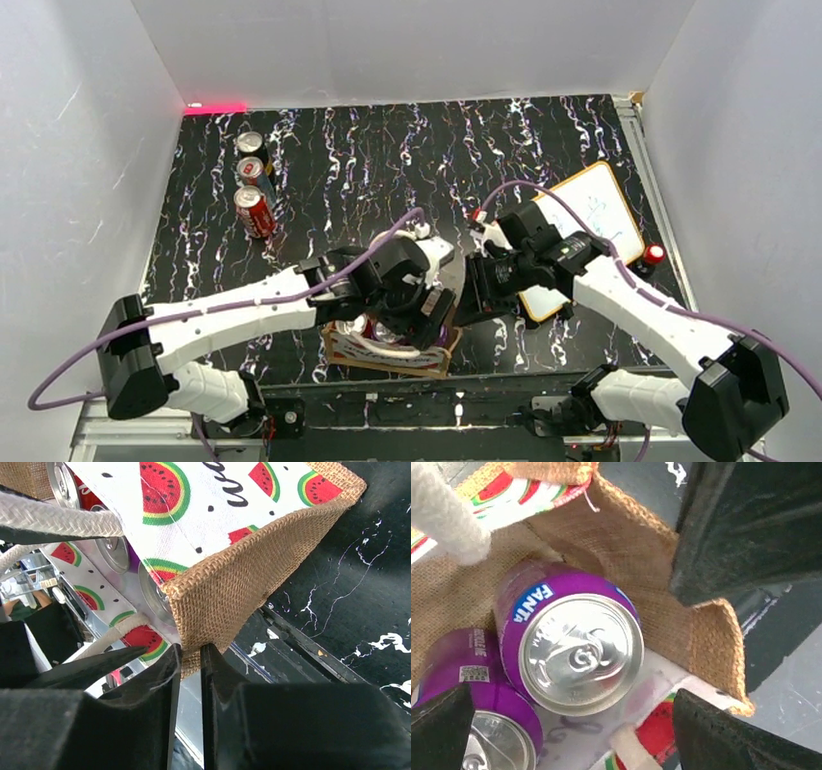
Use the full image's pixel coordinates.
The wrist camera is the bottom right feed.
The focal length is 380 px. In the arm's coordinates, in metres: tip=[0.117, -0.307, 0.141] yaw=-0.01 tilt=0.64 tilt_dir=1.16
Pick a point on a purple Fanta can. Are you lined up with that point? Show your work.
Purple Fanta can: at (579, 650)
Where the gripper would land if lowered vertically: (564, 687)
Error right in the image ≈ 0.007 m
Error up in the image ≈ 0.016 m
Image right, in the arm's axes = (cos(yaw), sin(yaw)) = (cos(-0.01), sin(-0.01)) = (1.000, -0.010)
Image up, in the arm's axes = (-sin(yaw), cos(yaw)) = (0.010, 1.000)
Move = error right × image right + error up × image up = 0.007 × (1.000, -0.010) + 0.016 × (0.010, 1.000) = (0.007, 0.016) m
New position = tip + move = (0.117, -0.307) + (0.007, 0.016) = (0.124, -0.291) m
Length of the move = √(0.007² + 0.016²) = 0.017 m
Lined up (within 0.02 m)? 0.017 < 0.02, so yes
